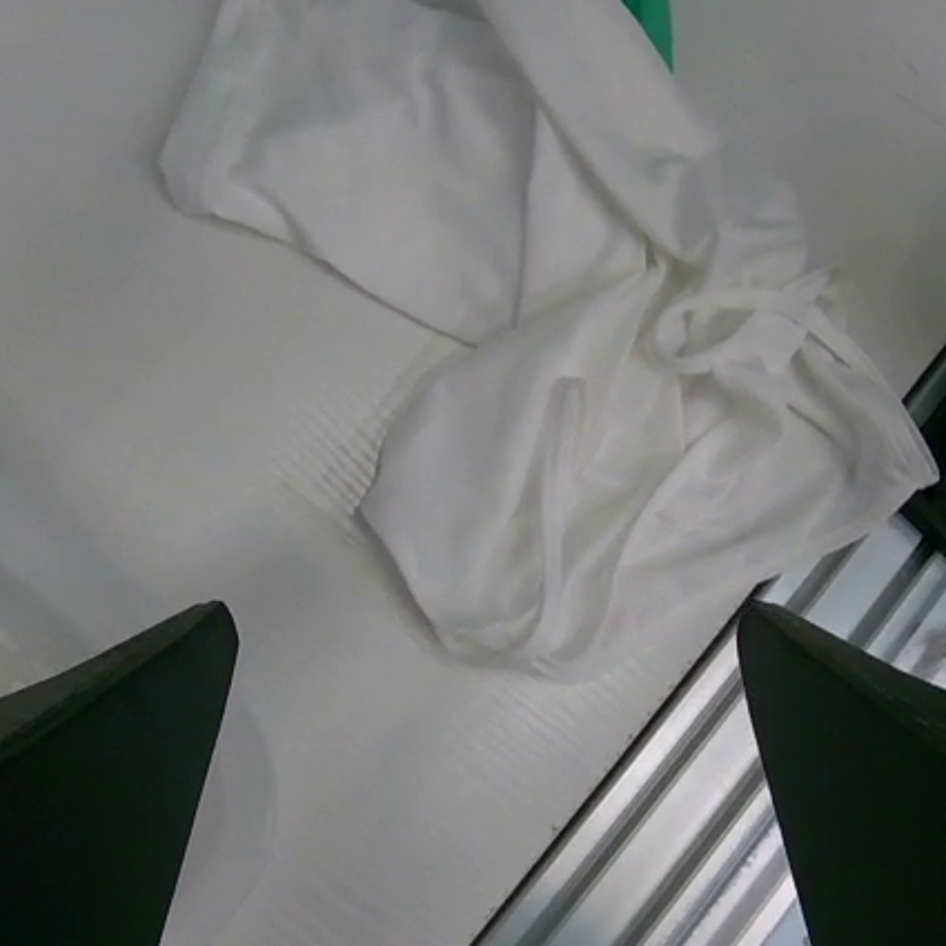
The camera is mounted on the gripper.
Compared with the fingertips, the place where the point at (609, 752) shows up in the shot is lower.
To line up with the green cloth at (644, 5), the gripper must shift right.
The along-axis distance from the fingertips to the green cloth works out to 10.9 inches.
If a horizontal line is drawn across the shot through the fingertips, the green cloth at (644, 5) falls above it.
